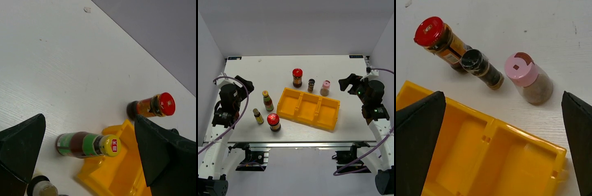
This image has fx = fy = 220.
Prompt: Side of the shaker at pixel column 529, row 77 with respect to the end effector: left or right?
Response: right

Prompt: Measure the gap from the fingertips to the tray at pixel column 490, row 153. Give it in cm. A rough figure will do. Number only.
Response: 22

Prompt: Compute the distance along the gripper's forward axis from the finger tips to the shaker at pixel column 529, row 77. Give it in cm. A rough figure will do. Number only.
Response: 12

